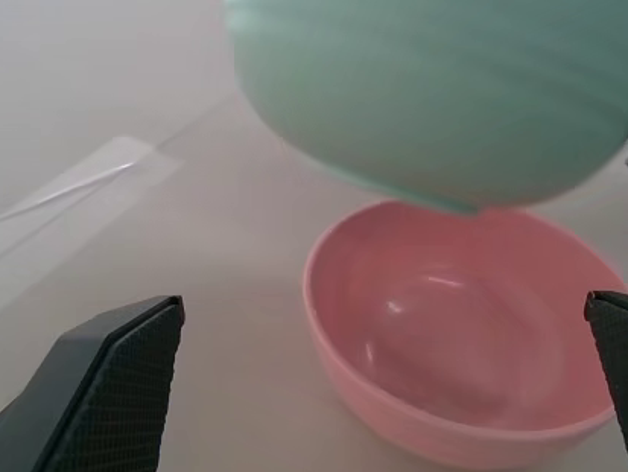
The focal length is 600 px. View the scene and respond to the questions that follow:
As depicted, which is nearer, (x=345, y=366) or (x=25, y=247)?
(x=345, y=366)

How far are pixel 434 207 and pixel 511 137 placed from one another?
0.03 metres

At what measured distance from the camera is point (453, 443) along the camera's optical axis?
18.3 centimetres

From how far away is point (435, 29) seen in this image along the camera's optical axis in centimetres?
13.3

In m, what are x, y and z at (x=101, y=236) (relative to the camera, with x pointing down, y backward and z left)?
(0.001, -0.323, 0.113)

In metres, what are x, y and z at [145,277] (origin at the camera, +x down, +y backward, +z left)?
(0.021, -0.298, 0.083)

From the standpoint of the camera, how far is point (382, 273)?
282 millimetres

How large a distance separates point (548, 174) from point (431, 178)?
0.101ft

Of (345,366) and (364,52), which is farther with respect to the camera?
(345,366)

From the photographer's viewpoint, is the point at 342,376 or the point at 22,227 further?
the point at 22,227

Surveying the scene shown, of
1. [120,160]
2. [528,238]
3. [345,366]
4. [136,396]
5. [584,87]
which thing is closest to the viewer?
[136,396]

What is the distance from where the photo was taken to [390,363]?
0.26 meters

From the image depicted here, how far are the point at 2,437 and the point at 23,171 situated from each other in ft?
1.14

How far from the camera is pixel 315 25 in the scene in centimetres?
14.4

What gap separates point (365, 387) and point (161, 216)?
190 mm

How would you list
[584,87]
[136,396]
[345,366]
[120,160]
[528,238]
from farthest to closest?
[120,160] → [528,238] → [345,366] → [584,87] → [136,396]

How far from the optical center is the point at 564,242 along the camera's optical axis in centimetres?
25.9

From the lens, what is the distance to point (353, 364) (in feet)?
0.83

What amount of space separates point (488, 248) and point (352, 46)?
16.7cm

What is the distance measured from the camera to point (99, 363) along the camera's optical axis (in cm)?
7.3

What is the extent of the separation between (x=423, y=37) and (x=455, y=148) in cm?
2.9

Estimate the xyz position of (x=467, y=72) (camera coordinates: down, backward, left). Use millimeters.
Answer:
(-37, -136, -35)

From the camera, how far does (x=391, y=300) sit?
284 mm
